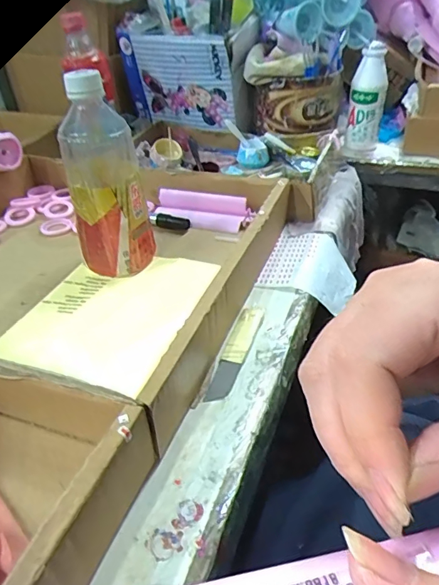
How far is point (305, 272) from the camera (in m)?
0.477
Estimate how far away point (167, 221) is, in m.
0.537
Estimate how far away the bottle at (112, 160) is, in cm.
43.3
